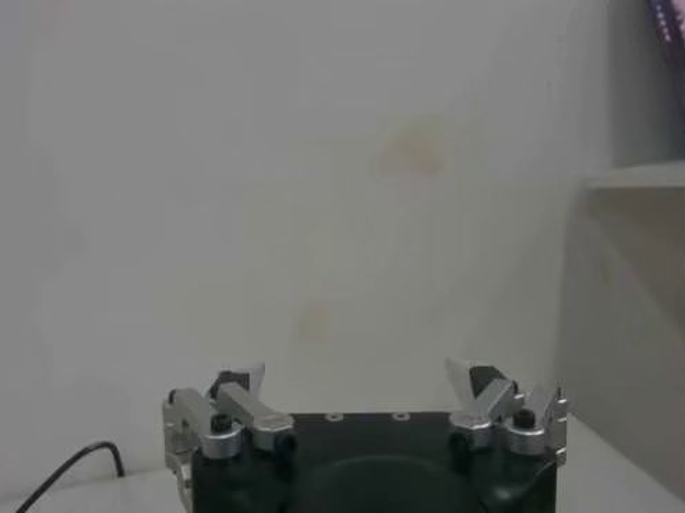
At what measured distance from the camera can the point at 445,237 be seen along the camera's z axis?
54.7 cm

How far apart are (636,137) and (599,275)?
171mm

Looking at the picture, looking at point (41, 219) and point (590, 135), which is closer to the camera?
point (41, 219)

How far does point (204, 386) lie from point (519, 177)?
0.446 m

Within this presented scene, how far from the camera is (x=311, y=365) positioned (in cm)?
54.8

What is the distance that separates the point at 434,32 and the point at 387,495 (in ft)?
1.660

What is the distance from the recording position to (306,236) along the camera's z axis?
1.723 feet

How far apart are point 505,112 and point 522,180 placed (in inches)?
3.21

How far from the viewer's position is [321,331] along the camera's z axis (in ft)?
1.783

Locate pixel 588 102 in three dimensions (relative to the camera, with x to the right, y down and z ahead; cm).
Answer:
(28.8, -18.1, 54.4)

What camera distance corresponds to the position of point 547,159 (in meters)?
0.548

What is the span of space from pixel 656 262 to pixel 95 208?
2.204 feet

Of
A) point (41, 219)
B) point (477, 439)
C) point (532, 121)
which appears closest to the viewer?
point (477, 439)

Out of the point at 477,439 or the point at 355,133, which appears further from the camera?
the point at 355,133

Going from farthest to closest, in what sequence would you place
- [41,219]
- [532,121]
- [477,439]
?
[532,121]
[41,219]
[477,439]

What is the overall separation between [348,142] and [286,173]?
77 mm

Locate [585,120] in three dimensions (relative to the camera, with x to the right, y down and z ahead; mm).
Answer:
(287, -160, 547)

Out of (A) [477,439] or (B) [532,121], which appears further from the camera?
(B) [532,121]

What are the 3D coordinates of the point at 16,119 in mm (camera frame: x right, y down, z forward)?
(-339, -143, 470)

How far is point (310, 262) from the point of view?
53.0cm

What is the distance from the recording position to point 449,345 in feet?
1.861

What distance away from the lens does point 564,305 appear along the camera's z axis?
578mm

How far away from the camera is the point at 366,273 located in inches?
21.29
